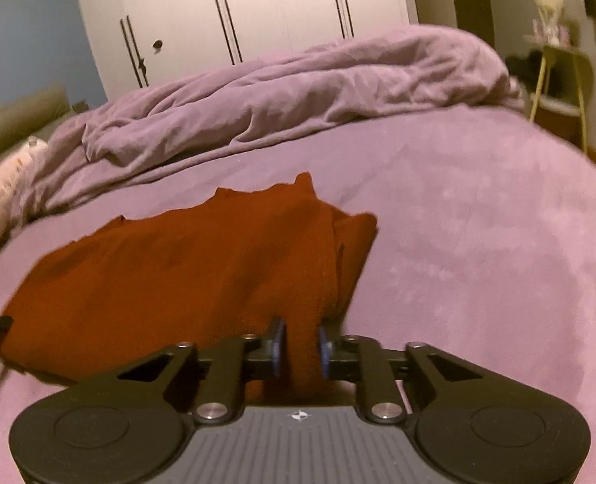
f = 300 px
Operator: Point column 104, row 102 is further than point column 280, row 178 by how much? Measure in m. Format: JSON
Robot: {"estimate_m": 1.51}
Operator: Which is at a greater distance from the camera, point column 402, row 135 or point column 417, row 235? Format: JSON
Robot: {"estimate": "point column 402, row 135"}
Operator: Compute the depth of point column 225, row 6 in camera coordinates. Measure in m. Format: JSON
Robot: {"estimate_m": 1.52}
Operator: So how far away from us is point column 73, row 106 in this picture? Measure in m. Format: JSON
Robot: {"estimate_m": 1.49}
